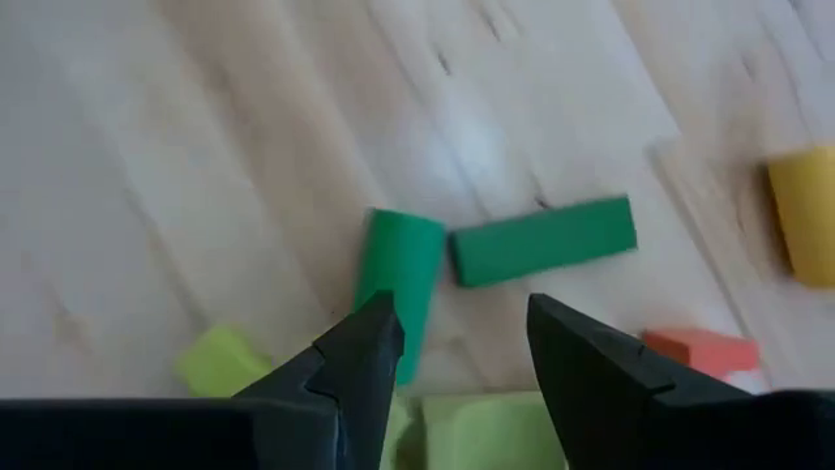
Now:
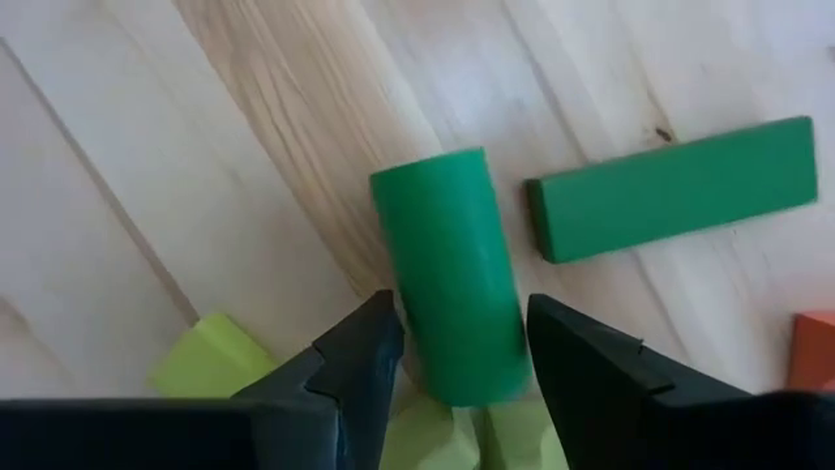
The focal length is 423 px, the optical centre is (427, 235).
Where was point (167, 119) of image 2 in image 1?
[202, 186]
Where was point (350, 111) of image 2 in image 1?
[330, 184]
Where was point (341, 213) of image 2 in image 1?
[321, 253]
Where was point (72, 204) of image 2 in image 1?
[125, 243]
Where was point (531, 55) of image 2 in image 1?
[452, 151]
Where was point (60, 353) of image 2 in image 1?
[99, 357]
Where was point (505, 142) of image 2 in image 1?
[436, 207]
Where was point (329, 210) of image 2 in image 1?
[312, 251]
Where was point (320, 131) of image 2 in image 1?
[309, 197]
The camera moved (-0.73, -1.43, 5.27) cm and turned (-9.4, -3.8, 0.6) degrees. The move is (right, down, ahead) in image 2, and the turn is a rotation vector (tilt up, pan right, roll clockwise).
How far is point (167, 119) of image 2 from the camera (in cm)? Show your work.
Same point in image 1: (202, 186)
Lens distortion: small
Corrected for the turn = (202, 186) rotated by (9.4, 3.8, -0.6) degrees = (229, 119)
Parallax in x = 229 − 167 = 62 px
Pixels from centre = 229 − 427 = -198 px
Depth = (focal length × move right − pixels from centre × move ahead) / parallax = (423 × (-0.73) − (-198) × 5.27) / 62 = (-308.79 − (-1043.46)) / 62 = 734.67 / 62 = 11.8 cm
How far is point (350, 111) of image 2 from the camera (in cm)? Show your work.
Same point in image 1: (330, 184)
Lens distortion: small
Corrected for the turn = (330, 184) rotated by (9.4, 3.8, -0.6) degrees = (356, 114)
Parallax in x = 356 − 350 = 6 px, too small to triangulate
Depth ≈ 11.8 cm
